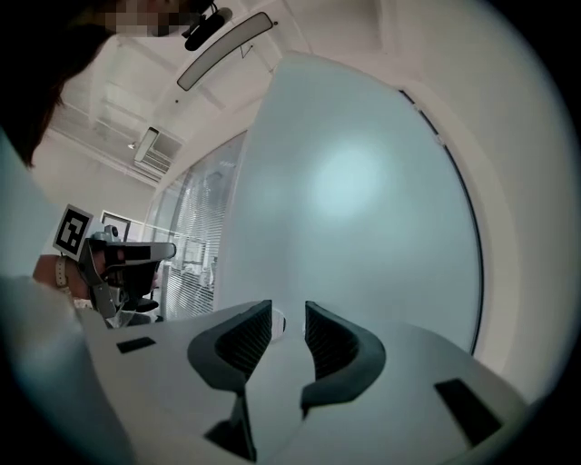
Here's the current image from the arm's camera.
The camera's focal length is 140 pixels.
Is the spot at (212, 248) less than 0.6 m from the camera?
no
Depth reading at the spot at (189, 148) in meters?
2.05 m
How much distance separates the camera from the spot at (218, 186) in meters?
1.10 m
In the actual world, the spot at (189, 148) is how far from the spot at (173, 222) in meters?
1.71 m
